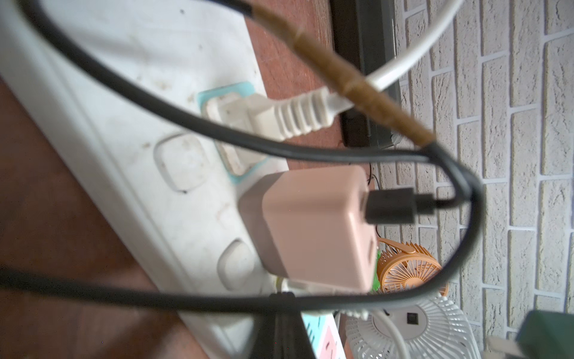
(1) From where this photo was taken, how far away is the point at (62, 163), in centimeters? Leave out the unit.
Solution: 5.9
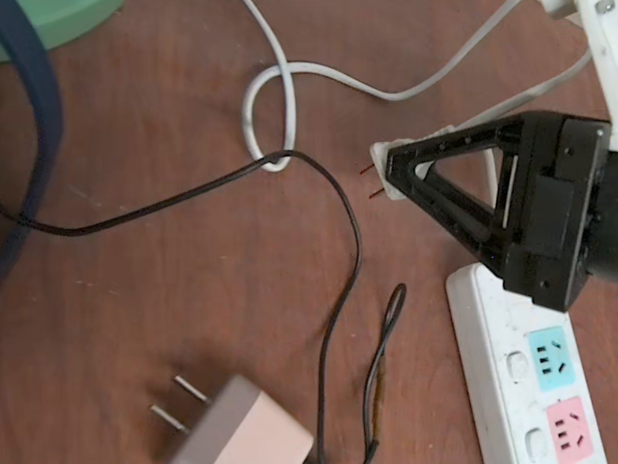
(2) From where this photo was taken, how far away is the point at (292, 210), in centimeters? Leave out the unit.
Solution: 28.6
